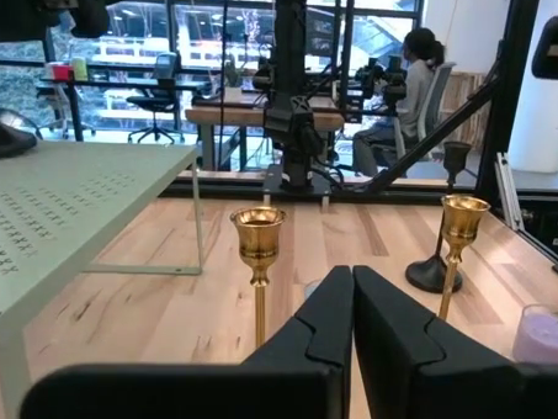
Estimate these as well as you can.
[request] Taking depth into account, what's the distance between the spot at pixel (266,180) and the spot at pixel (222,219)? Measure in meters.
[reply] My estimate is 0.147 meters.
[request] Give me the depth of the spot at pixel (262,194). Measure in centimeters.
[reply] I'd say 75.7 centimeters.
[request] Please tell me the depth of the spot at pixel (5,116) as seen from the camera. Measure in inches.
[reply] 16.6 inches or so.
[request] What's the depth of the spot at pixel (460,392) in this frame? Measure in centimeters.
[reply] 4.3 centimeters or so.
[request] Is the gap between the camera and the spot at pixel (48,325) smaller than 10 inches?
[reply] No.
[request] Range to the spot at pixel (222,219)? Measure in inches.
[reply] About 26.1 inches.
